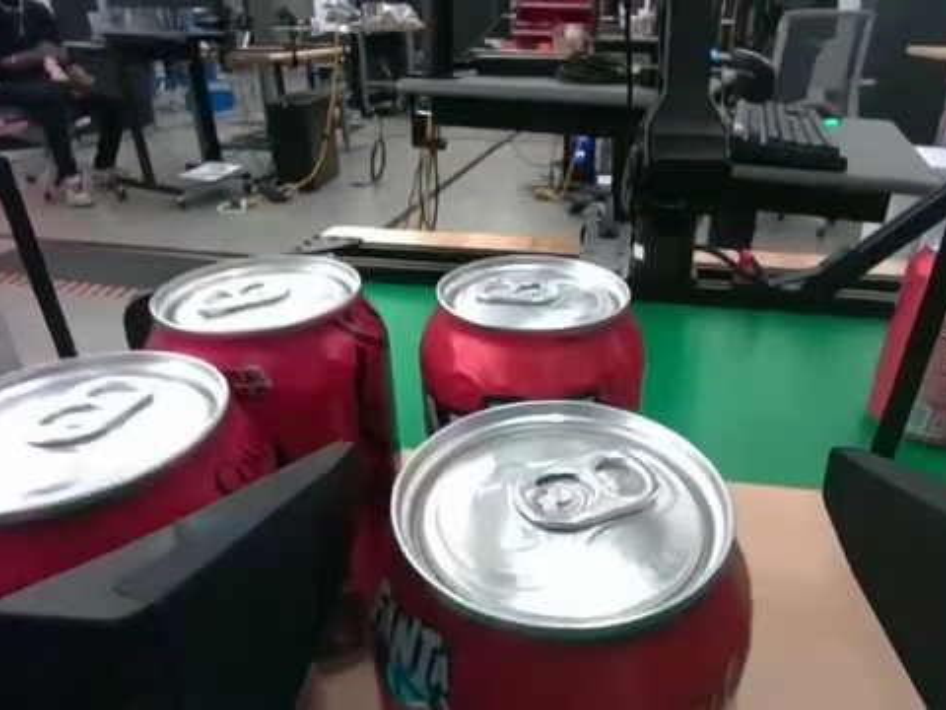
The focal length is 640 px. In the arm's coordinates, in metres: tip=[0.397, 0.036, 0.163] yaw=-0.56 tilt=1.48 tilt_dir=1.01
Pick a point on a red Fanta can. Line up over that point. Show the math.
Red Fanta can: pixel (562, 543)
Where the gripper would land: (596, 472)
Gap right in the picture ≈ -0.006 m
Gap up in the picture ≈ -0.018 m
Picture right, in the arm's axes = (cos(yaw), sin(yaw)) = (cos(-0.56), sin(-0.56)) = (0.847, -0.531)
Picture up, in the arm's axes = (-sin(yaw), cos(yaw)) = (0.531, 0.847)
Move = gap right · picture right + gap up · picture up = -0.006 · (0.847, -0.531) + (-0.018) · (0.531, 0.847) = (-0.015, -0.012) m
Target = tip + move = (0.397, 0.036) + (-0.015, -0.012) = (0.382, 0.024) m
Length of the move = √((-0.015)² + (-0.012)²) = 0.019 m
Already lined up (within 0.02 m)? 0.019 < 0.02, so yes
